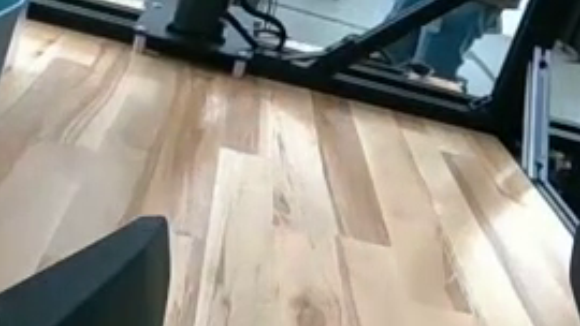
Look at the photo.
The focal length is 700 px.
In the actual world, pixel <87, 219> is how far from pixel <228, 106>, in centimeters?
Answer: roughly 28.4 centimeters
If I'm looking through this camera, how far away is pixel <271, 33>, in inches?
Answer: roughly 35.6 inches
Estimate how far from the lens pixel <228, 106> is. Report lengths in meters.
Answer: roughly 0.719 meters
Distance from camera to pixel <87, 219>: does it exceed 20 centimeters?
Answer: yes
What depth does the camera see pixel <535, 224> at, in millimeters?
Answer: roughly 665 millimeters
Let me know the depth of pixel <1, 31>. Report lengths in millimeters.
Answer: roughly 388 millimeters
